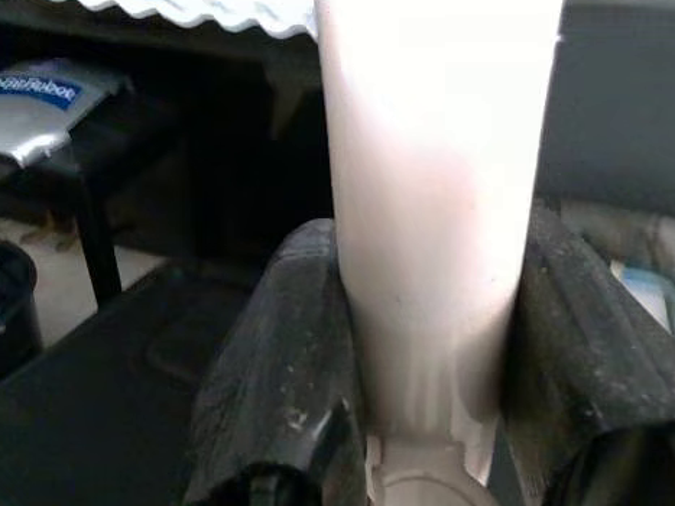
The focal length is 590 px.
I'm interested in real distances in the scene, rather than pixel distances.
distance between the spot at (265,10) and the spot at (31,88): 416 mm
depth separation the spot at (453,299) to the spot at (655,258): 1029 mm
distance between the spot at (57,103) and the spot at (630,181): 765 mm
